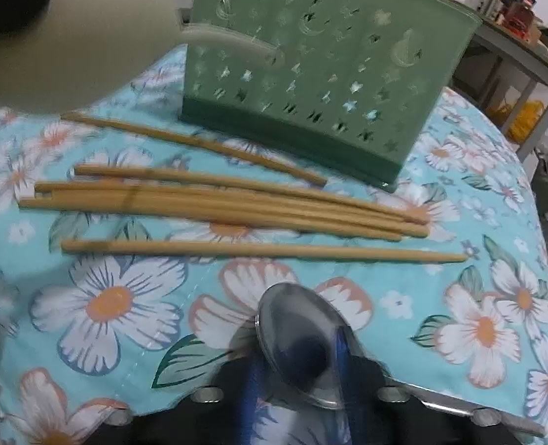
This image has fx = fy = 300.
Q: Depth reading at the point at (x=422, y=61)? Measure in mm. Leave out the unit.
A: 148
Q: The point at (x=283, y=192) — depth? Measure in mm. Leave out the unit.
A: 182
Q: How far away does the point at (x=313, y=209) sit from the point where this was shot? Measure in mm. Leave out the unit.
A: 175
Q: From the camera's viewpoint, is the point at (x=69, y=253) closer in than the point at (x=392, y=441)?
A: No.
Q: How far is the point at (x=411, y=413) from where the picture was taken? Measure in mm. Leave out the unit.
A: 60
